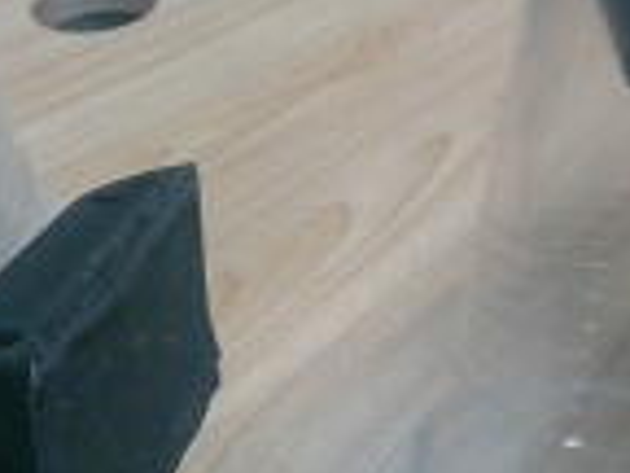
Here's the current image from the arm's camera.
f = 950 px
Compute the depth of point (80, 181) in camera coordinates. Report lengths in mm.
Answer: Approximately 312 mm
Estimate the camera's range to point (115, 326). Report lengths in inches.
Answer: Approximately 3 in
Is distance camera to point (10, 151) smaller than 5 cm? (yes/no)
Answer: No
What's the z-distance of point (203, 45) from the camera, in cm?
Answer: Approximately 37 cm
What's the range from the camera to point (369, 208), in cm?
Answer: Approximately 29 cm
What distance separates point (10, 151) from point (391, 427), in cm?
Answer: Approximately 13 cm
